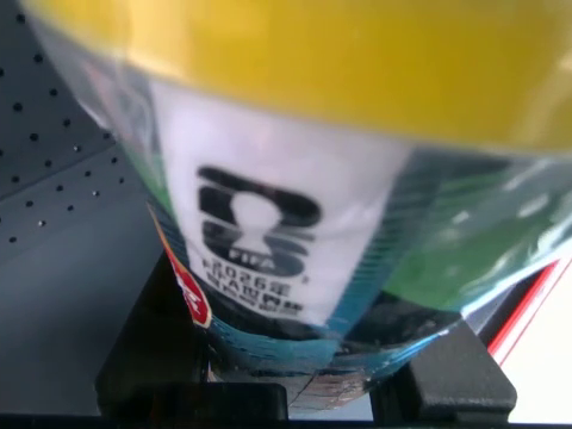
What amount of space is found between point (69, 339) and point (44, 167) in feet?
0.42

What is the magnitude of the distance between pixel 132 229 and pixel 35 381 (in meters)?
0.13

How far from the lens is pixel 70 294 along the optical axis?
0.899 feet

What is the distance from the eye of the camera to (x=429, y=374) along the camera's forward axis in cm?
7.2

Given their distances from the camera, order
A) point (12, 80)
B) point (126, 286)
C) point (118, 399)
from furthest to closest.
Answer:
1. point (126, 286)
2. point (12, 80)
3. point (118, 399)

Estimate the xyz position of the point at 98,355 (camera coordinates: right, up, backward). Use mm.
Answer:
(-127, -96, -250)

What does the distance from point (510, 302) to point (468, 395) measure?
29.3 cm

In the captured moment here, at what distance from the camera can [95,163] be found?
30.6 cm

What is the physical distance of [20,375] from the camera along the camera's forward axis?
23.5 centimetres

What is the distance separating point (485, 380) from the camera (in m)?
0.07

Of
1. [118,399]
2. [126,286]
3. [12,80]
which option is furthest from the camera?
[126,286]

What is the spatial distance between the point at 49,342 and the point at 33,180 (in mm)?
119

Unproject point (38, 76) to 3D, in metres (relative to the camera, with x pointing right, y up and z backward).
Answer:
(-0.160, 0.090, -0.237)

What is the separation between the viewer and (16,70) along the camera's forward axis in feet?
0.74

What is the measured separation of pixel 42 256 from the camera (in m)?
0.29

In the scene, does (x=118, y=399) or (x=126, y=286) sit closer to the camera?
(x=118, y=399)

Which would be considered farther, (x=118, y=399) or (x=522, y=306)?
(x=522, y=306)

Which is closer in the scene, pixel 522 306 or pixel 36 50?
pixel 36 50

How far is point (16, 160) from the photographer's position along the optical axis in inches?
10.04

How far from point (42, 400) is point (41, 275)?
0.310ft

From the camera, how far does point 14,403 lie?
22.4cm

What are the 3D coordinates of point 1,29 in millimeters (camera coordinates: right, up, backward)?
(-163, 107, -208)

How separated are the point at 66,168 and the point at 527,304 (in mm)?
379
